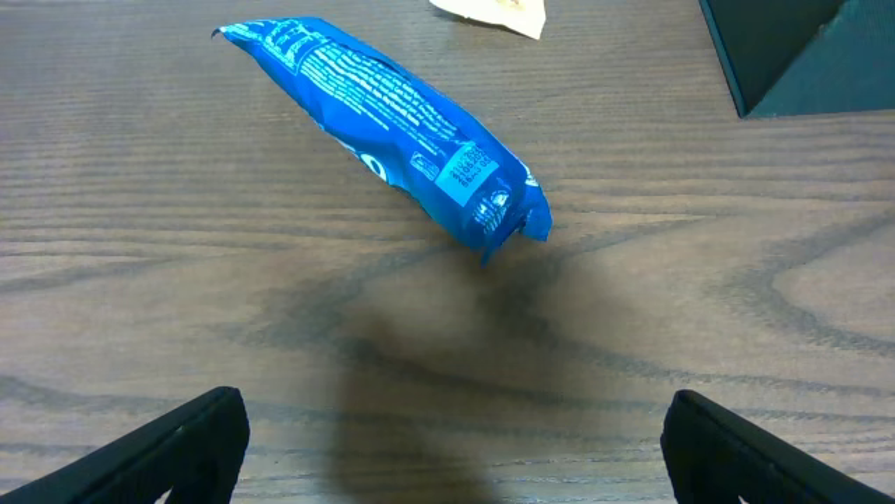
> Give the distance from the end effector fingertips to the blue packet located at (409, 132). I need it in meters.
0.129 meters.
